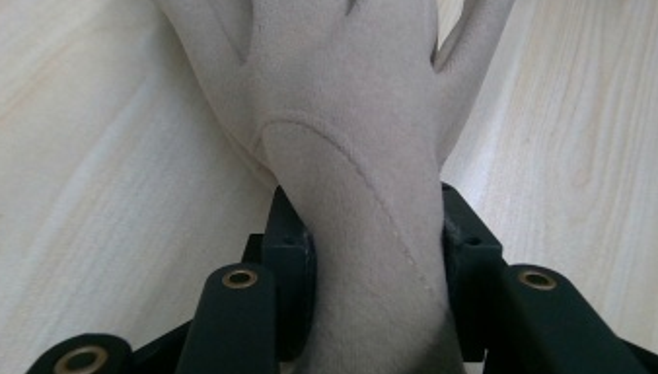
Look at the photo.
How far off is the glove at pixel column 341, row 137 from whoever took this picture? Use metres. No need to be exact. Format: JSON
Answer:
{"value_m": 0.08}
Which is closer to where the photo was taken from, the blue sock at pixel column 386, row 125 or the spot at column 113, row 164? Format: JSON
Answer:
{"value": null}
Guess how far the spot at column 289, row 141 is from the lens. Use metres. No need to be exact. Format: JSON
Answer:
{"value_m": 0.09}
